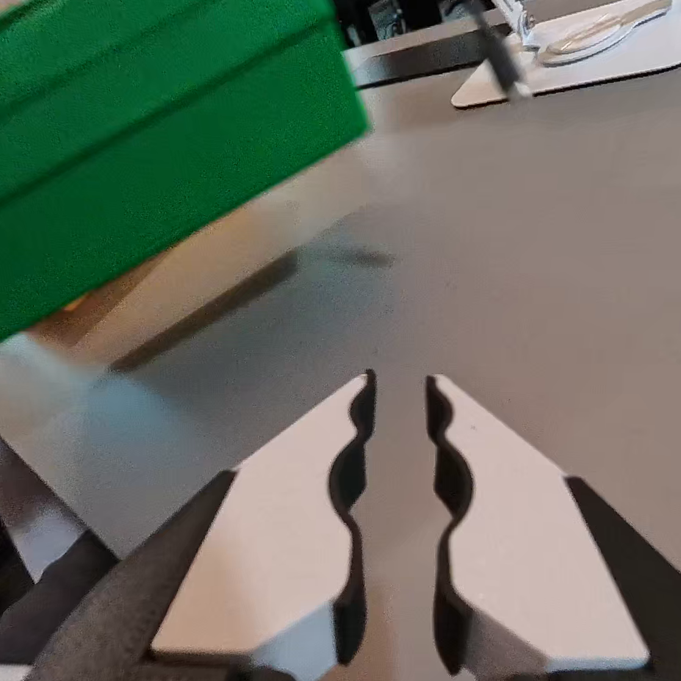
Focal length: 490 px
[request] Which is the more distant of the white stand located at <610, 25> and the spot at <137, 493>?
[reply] Seen from the camera, of the white stand located at <610, 25> and the spot at <137, 493> the further one is the white stand located at <610, 25>.
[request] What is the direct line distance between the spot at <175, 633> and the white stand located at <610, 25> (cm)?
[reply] A straight line from the spot at <175, 633> to the white stand located at <610, 25> would be 57.5 centimetres long.
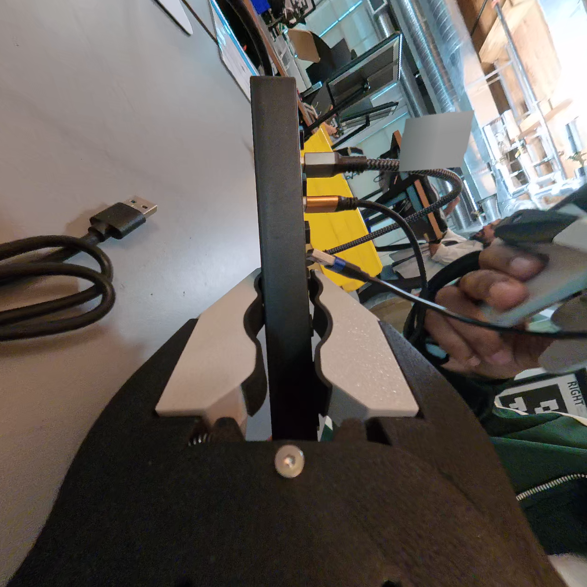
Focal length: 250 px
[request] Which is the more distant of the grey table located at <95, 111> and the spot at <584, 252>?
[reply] Seen from the camera, of the grey table located at <95, 111> and the spot at <584, 252> the further one is the grey table located at <95, 111>.
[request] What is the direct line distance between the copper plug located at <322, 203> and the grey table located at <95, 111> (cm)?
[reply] A straight line from the copper plug located at <322, 203> to the grey table located at <95, 111> would be 14.3 centimetres long.
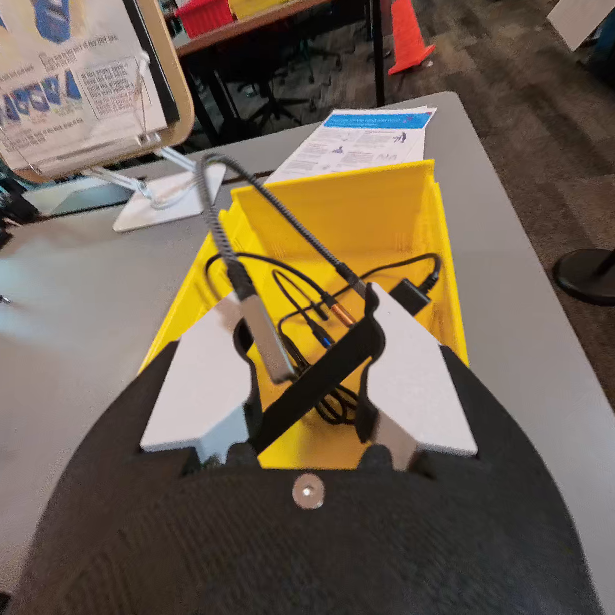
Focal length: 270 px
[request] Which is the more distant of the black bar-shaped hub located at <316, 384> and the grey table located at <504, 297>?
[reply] Seen from the camera, of the black bar-shaped hub located at <316, 384> and the grey table located at <504, 297> the further one is the grey table.
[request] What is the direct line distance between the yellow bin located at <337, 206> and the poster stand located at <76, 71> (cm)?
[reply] A straight line from the yellow bin located at <337, 206> to the poster stand located at <76, 71> would be 38.3 centimetres long.
